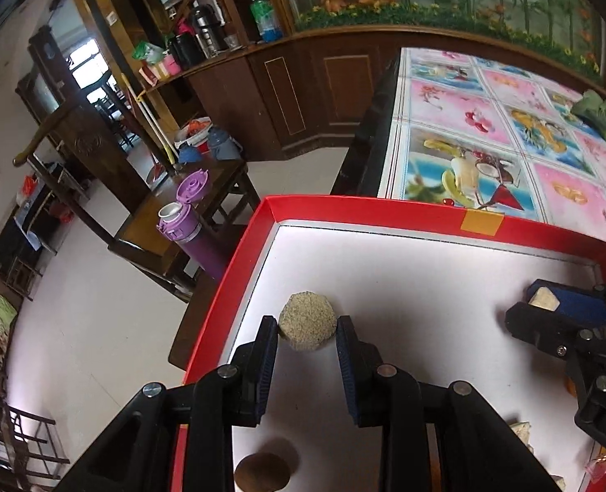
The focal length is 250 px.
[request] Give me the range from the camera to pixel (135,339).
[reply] The depth is 41.4 inches.
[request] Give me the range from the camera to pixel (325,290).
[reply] The depth is 5.7 inches.
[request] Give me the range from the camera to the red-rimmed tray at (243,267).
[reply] The depth is 5.8 inches.
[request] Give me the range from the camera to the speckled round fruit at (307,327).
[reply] The depth is 4.5 inches.
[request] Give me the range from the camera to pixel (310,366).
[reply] The depth is 4.8 inches.
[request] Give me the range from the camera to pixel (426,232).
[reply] The depth is 5.6 inches.
